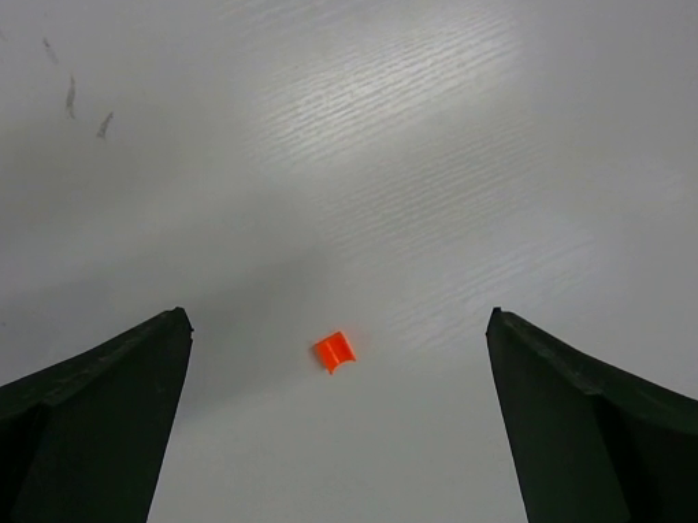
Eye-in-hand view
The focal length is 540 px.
- Please report the distance between the lens and the point at column 211, row 505. In millimeters, please.
= 290
- What's the camera's distance to the point at column 382, row 184, in millimeters?
= 274
- How far back from the lens is the point at column 572, row 281, in millimeters?
= 314
- Is the point at column 13, row 28 more in the foreground than the point at column 414, row 173? Reply YES or NO.
= YES
